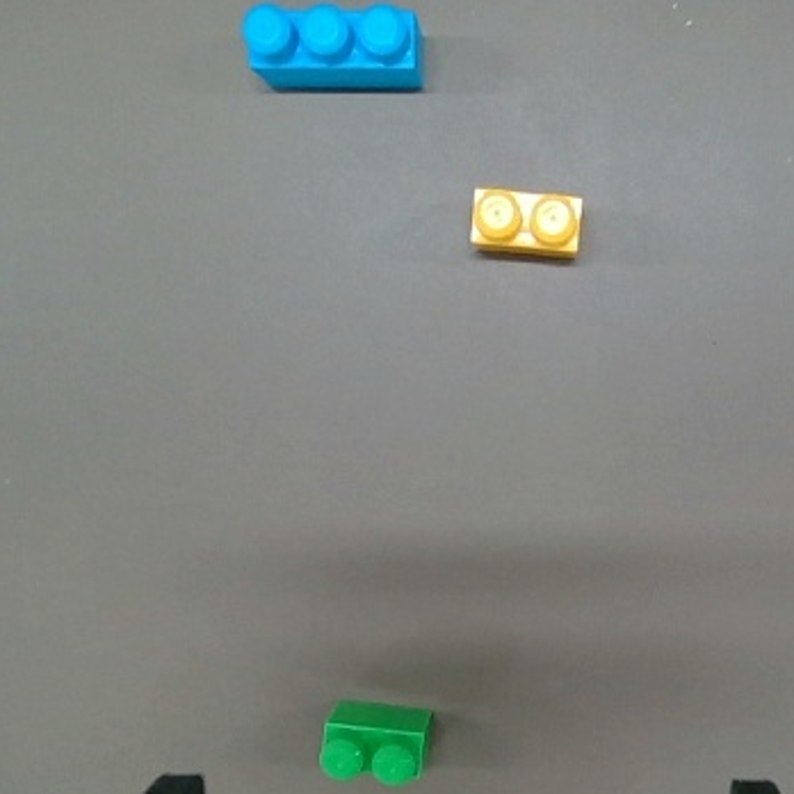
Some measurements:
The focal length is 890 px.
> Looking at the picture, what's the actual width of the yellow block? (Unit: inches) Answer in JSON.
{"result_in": 1.4}
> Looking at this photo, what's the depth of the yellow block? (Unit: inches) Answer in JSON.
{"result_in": 19.6}
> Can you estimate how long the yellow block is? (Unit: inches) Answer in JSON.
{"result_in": 2.5}
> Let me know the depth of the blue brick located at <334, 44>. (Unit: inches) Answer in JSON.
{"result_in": 18.8}
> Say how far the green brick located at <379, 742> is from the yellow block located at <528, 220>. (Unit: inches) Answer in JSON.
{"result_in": 12.8}
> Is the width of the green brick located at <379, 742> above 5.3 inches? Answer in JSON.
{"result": false}
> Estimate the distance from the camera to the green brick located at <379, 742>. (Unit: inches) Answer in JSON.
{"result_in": 21.4}
